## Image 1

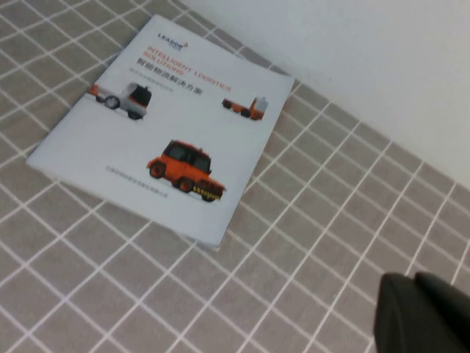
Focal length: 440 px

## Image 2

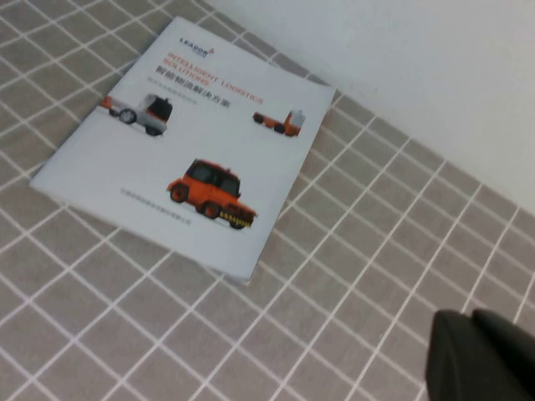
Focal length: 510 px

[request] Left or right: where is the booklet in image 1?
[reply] left
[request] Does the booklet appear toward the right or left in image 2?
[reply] left
